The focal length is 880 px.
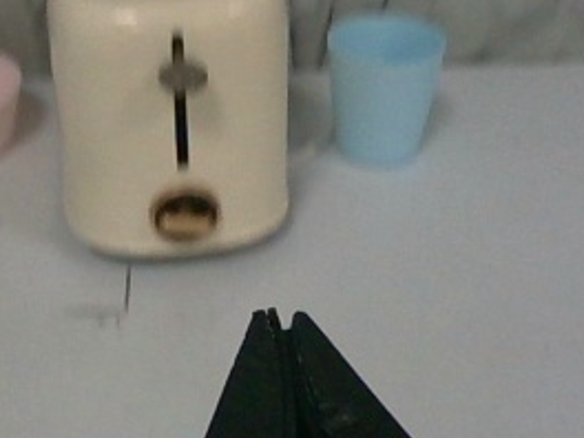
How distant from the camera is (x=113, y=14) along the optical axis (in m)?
0.42

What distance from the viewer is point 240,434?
0.08 meters

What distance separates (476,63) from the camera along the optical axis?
0.73 m

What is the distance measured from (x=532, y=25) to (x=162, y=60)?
38.4 centimetres

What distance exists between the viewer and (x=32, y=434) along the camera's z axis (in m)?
0.41

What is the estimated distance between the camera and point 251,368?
8.9 centimetres

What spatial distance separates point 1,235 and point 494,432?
11.74 inches

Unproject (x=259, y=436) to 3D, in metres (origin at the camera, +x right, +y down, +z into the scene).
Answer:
(-0.003, 0.019, 0.080)

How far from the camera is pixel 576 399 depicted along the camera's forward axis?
0.45m

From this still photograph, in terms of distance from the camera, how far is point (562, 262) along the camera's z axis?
1.768ft

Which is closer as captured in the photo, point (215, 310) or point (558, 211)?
point (215, 310)

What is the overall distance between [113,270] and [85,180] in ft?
0.20

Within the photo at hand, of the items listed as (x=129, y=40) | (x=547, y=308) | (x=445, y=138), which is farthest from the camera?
(x=445, y=138)

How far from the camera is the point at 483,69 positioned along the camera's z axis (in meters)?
0.73

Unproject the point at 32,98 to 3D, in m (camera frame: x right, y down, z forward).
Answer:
(-0.202, -0.093, 0.663)

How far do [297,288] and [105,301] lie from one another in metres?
0.11

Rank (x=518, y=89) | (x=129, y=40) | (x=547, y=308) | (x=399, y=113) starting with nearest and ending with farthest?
(x=129, y=40) → (x=547, y=308) → (x=399, y=113) → (x=518, y=89)

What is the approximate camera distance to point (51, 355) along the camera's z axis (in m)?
0.45

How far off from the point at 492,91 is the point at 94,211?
356mm

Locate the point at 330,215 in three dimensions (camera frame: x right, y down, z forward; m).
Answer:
(0.023, -0.003, 0.560)

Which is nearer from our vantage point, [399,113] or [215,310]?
[215,310]

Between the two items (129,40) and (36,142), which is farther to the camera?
(36,142)

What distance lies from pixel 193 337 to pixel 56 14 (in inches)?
7.25
